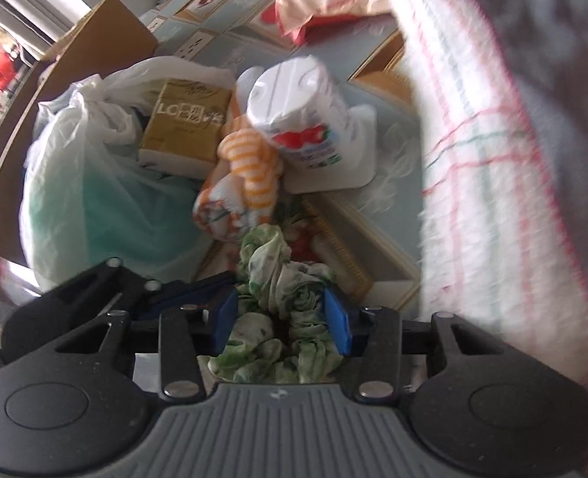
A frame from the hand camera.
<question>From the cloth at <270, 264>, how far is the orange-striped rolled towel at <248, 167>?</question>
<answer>74mm.</answer>
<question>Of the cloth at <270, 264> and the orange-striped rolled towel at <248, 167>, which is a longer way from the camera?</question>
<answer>The orange-striped rolled towel.</answer>
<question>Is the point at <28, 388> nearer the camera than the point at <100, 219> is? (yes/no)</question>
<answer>Yes.</answer>
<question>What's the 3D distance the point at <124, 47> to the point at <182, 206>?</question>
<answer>333mm.</answer>
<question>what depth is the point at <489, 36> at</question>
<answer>123mm.</answer>
